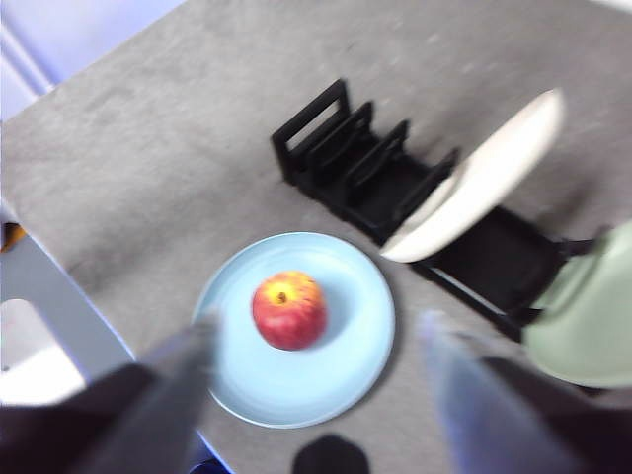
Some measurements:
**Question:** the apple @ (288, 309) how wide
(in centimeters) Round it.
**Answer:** 7 cm

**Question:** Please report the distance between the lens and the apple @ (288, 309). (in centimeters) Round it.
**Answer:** 39 cm

